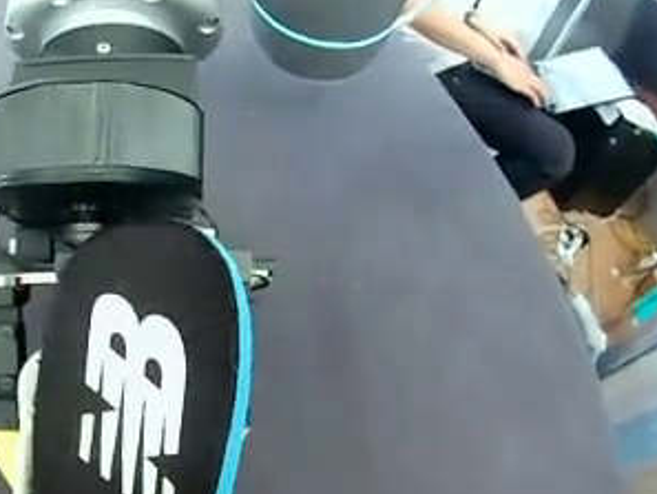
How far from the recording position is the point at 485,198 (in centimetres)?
42.6

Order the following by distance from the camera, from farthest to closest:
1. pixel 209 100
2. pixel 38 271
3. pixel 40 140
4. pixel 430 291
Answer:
pixel 209 100
pixel 430 291
pixel 38 271
pixel 40 140

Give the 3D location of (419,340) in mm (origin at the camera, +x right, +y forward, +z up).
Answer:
(62, 307, -59)

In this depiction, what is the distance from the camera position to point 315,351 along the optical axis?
0.906 feet

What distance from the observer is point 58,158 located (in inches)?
3.75

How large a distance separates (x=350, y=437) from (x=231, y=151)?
0.23 m

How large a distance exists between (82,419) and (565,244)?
1959mm

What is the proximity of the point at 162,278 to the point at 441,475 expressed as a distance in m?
0.22

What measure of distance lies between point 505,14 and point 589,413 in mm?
1749

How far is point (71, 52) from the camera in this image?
14.6 cm

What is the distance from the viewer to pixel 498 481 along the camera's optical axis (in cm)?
26.8

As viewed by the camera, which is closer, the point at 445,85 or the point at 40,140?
the point at 40,140

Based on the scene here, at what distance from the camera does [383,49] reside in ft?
1.78

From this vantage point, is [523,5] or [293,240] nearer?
[293,240]

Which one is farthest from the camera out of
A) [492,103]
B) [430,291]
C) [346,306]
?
[492,103]

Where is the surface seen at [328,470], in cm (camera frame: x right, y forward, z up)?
(0.4, 23.6, -12.0)

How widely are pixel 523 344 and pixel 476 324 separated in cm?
4.7

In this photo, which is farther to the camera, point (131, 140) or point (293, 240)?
point (293, 240)

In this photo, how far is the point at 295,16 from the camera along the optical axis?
249 millimetres

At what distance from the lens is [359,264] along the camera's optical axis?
0.33 meters

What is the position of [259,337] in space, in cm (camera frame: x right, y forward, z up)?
(-4.0, 26.9, -5.3)

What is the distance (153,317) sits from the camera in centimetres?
12.1

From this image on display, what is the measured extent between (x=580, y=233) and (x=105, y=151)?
2.03 m
